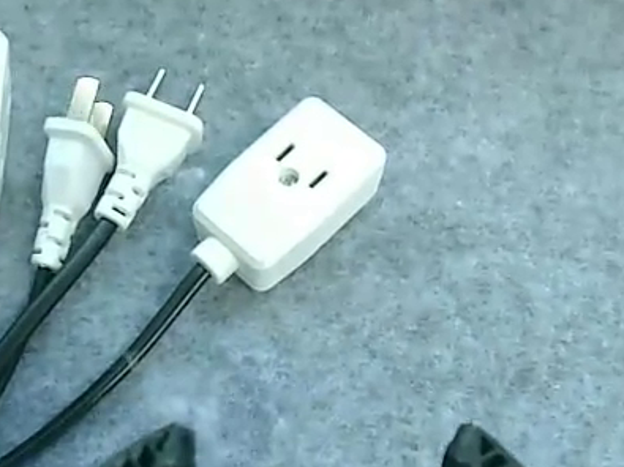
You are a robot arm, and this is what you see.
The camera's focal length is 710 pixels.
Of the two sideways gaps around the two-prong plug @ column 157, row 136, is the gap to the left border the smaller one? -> yes
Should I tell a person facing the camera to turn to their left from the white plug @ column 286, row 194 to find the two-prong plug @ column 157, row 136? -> no
